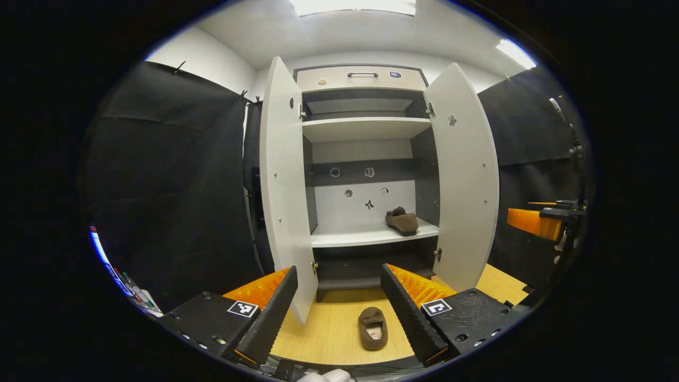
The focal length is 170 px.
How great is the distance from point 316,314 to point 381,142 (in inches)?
36.05

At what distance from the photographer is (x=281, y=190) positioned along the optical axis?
0.34 meters

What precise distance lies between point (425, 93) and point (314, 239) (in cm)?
76.7

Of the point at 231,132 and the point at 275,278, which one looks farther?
the point at 231,132

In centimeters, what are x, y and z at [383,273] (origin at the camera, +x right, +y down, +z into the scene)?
(4.2, 8.4, 13.9)

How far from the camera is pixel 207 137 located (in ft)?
2.28

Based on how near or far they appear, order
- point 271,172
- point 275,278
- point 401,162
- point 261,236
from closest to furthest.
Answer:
point 275,278
point 271,172
point 401,162
point 261,236

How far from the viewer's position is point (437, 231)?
0.54 m

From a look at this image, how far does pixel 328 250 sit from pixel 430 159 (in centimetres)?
66.7

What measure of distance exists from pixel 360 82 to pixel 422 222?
709 mm

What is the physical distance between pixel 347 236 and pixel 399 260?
0.999 feet

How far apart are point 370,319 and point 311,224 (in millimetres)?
465

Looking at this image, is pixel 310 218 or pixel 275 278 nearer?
pixel 275 278

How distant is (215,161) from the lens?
78.4 cm

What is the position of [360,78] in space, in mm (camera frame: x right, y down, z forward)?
(81, -498, 498)

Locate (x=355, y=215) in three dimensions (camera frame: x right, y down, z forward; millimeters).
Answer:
(78, 120, 821)

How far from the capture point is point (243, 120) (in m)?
0.98

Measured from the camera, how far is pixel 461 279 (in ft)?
1.19

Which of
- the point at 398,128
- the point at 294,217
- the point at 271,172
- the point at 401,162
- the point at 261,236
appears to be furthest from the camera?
the point at 261,236

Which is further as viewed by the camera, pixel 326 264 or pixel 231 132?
pixel 231 132

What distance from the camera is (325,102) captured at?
2.063ft

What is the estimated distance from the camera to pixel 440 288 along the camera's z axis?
0.09 m

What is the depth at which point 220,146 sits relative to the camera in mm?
809
